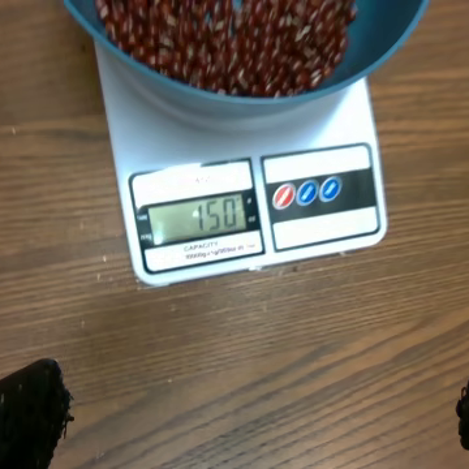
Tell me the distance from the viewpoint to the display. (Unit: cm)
Approx. 23.7 centimeters
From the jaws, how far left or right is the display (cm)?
Left: 3.9 centimeters
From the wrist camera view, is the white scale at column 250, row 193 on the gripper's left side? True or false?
True
